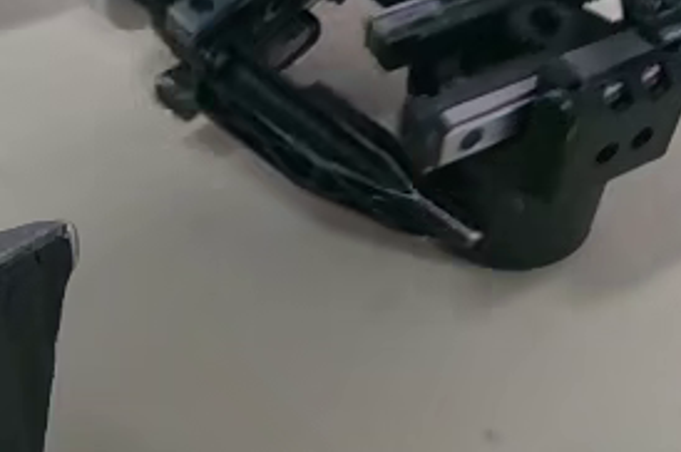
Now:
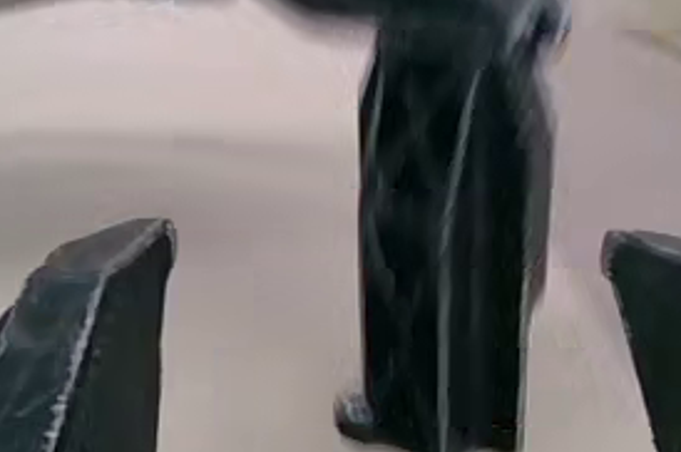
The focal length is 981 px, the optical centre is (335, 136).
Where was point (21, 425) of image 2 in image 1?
on the gripper
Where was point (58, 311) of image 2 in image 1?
on the gripper
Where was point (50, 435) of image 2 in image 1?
on the gripper
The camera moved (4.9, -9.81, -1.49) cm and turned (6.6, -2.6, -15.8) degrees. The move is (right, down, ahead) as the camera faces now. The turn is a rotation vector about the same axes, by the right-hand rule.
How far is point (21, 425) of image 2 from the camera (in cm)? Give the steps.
Same point in image 1: it moves with the camera, so can't triangulate
Depth by eye: about 6.5 cm
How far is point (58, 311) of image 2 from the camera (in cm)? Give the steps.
Same point in image 1: it moves with the camera, so can't triangulate
Depth by eye: about 7.5 cm
